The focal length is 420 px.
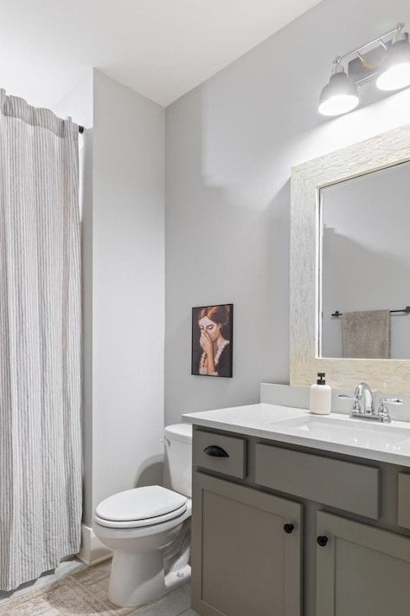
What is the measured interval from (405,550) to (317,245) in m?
1.21

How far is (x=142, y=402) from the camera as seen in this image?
244 cm

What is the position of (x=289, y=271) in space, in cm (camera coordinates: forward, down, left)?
(197, -16, -38)

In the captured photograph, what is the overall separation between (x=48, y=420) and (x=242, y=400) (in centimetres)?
99

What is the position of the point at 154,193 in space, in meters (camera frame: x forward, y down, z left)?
(2.63, -0.68, 0.31)

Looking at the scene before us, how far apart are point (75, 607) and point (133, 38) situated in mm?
2663

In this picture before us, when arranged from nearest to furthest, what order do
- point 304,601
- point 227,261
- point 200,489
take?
point 304,601
point 200,489
point 227,261

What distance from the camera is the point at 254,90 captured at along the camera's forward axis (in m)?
2.22

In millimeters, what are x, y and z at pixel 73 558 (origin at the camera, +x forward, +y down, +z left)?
(2122, 1351, 707)

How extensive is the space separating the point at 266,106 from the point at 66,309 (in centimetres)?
141

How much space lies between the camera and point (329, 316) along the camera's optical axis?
183 centimetres

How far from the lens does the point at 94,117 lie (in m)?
2.33

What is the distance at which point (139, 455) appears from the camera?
7.84 ft

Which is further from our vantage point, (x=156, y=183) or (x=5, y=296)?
(x=156, y=183)

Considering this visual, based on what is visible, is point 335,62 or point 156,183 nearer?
point 335,62

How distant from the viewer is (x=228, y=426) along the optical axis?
145cm

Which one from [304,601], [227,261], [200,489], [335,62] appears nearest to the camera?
[304,601]

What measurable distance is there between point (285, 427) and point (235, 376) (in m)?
0.67

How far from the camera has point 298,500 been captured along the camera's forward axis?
50.0 inches

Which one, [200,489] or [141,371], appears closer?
[200,489]

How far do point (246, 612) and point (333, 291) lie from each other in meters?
1.26

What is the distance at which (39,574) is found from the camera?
190 cm

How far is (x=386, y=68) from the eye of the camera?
5.39 ft
